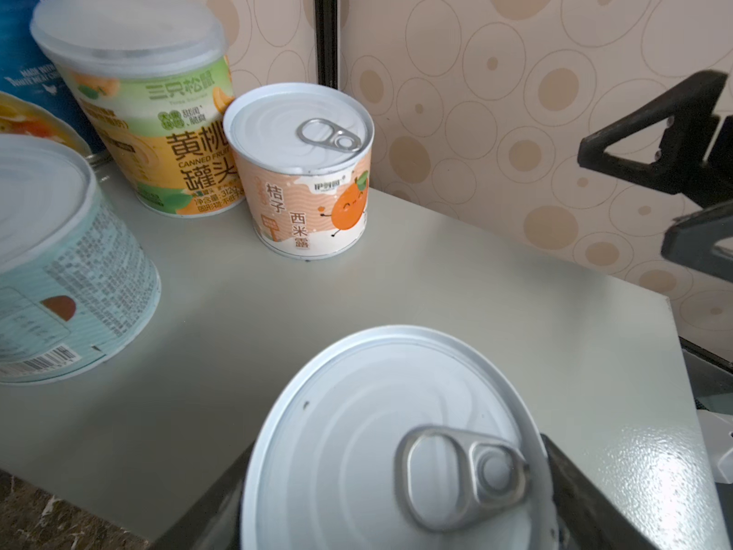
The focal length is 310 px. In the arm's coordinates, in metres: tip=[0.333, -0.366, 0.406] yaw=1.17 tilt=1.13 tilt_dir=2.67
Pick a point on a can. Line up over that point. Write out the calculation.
Can: pixel (62, 276)
Going straight down, the gripper lands at: (398, 453)
Offset right in the picture ≈ -0.120 m
Offset up in the picture ≈ 0.050 m
Picture right, in the arm's axes = (cos(yaw), sin(yaw)) = (cos(1.17), sin(1.17)) = (0.390, 0.921)
Picture up, in the arm's axes = (-sin(yaw), cos(yaw)) = (-0.921, 0.390)
Move = offset right × picture right + offset up × picture up = -0.120 × (0.390, 0.921) + 0.050 × (-0.921, 0.390) = (-0.093, -0.091) m
New position = tip + move = (0.333, -0.366) + (-0.093, -0.091) = (0.240, -0.457) m
Distance to move = √((-0.093)² + (-0.091)²) = 0.130 m
Already lined up (within 0.02 m)? 0.130 ≥ 0.02, so no
